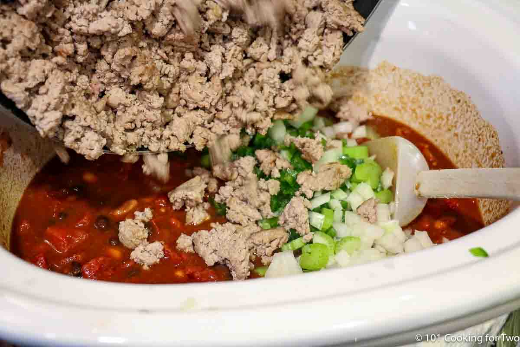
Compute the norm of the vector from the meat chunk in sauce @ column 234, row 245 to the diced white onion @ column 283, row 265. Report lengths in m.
Around 0.026 m.

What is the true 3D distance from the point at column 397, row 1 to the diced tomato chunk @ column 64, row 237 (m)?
Around 0.227 m.

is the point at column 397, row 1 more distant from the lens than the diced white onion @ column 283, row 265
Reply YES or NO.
YES.

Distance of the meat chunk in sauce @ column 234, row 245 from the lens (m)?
Around 0.363 m.

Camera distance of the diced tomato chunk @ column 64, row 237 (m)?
Around 0.376 m.

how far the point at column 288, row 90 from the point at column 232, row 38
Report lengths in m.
Around 0.040 m.

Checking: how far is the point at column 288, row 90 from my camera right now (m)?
Around 0.375 m.

